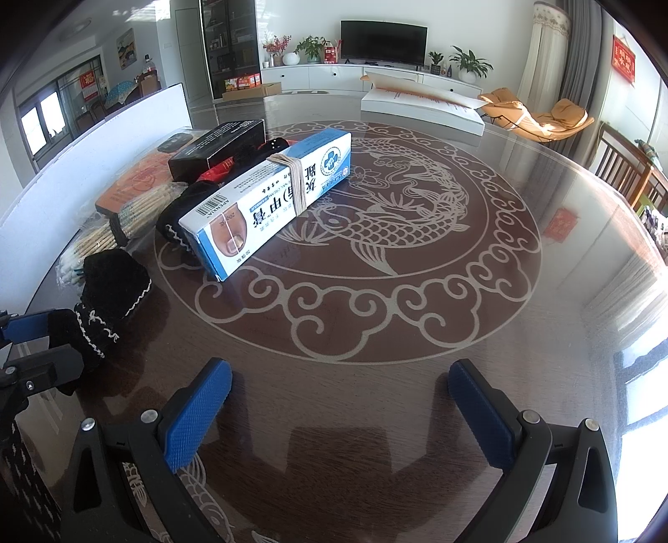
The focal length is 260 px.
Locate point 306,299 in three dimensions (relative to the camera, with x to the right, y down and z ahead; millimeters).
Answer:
(-17, 7, 138)

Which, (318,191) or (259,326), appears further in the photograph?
(318,191)

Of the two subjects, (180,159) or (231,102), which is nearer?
(180,159)

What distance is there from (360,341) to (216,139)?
0.765ft

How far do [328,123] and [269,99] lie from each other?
0.256 meters

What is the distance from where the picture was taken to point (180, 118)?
0.980 feet

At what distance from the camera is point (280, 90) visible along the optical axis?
224.1 cm

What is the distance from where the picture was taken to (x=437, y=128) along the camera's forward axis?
31.5 centimetres

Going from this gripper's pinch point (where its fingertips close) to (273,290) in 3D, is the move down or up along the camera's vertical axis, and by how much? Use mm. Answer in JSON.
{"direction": "up", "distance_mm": 34}

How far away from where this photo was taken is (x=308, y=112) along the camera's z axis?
13.61 inches

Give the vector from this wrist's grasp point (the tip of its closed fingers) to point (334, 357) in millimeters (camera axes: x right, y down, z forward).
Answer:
(-3, -3, -11)

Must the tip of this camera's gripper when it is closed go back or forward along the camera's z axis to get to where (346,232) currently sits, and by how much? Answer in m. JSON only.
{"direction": "forward", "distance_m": 0.039}

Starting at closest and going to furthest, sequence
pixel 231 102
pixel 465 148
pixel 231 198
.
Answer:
pixel 231 198 → pixel 465 148 → pixel 231 102

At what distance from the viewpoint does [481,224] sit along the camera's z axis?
0.586 feet

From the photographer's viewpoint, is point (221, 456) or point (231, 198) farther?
point (231, 198)

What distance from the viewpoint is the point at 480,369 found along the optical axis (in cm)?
11.2

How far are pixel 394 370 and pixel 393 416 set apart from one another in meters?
0.022

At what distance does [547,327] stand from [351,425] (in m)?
0.136

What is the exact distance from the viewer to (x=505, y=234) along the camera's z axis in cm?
17.2

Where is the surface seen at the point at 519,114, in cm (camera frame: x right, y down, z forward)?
(120.6, -114.9, 109.5)

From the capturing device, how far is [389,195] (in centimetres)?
19.5

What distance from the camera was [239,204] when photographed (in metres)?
0.128

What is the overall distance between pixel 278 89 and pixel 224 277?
3089 millimetres

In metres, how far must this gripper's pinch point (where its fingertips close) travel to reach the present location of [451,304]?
0.068

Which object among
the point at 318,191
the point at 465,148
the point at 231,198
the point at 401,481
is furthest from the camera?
the point at 465,148

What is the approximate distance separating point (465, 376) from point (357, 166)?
20.4cm

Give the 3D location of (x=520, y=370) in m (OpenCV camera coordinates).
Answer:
(0.100, 0.046, 0.110)
